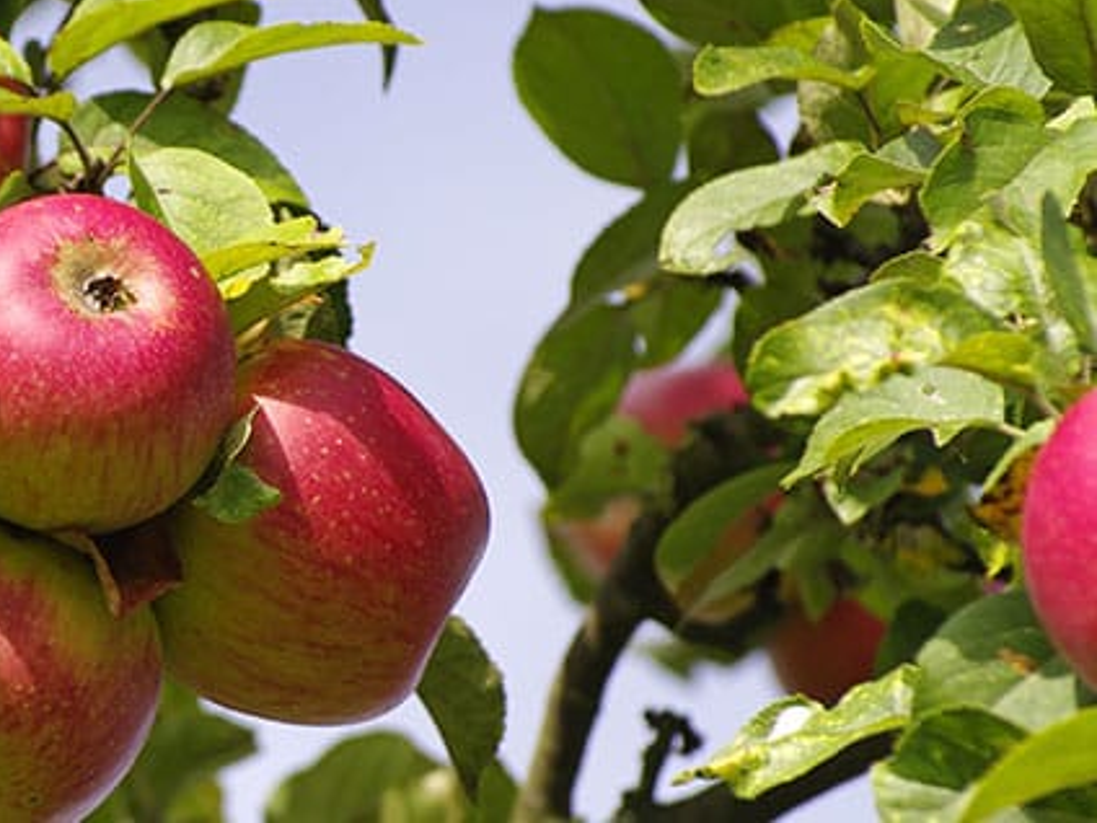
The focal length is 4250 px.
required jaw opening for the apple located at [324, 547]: 79 mm
